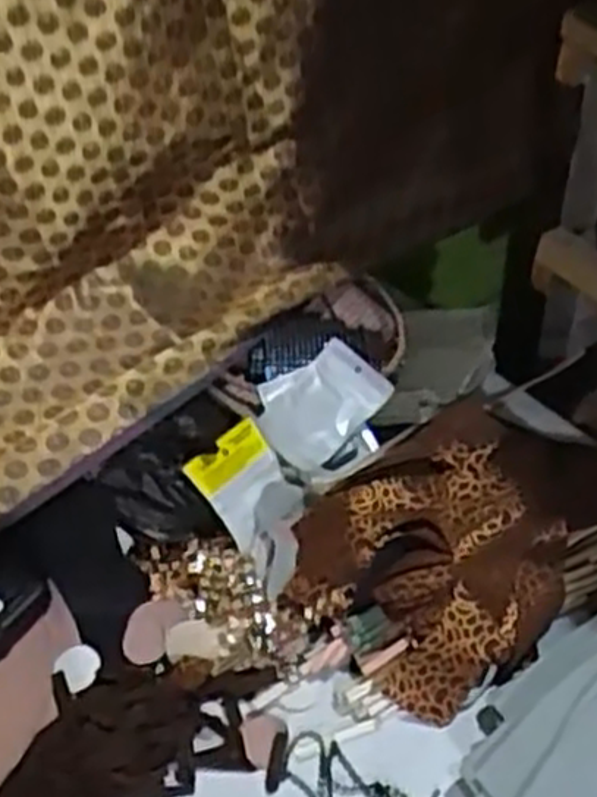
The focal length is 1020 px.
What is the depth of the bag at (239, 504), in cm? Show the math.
Edges: (193, 457), (284, 586)
Actual span ≈ 11.8 cm
Span in pixels = sqrt((284 - 193)^2 + (586 - 457)^2) = 158 px
Depth = focal length * actual span / span in pixels = 1020 * 11.8 / 158 = 76.2 cm
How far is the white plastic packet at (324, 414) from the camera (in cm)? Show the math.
Edges: (270, 447), (374, 368)
Actual span ≈ 10.5 cm
Span in pixels = sqrt((374 - 270)^2 + (447 - 368)^2) = 131 px
Depth = focal length * actual span / span in pixels = 1020 * 10.5 / 131 = 81.8 cm
